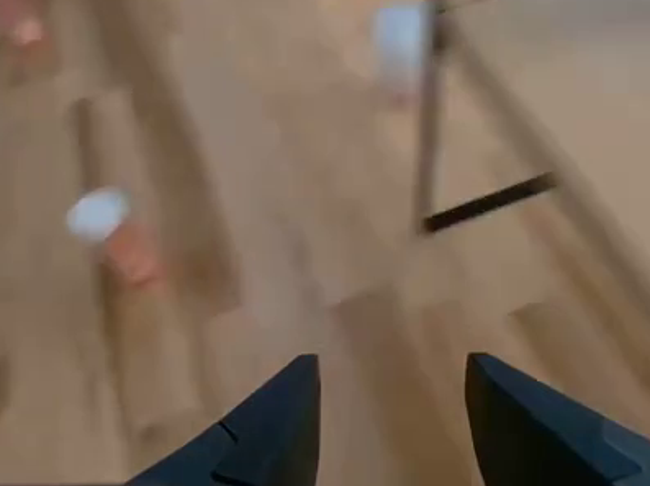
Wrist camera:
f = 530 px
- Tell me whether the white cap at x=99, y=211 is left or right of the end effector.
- That's left.
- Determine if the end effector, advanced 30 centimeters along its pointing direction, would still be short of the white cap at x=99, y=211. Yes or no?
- No
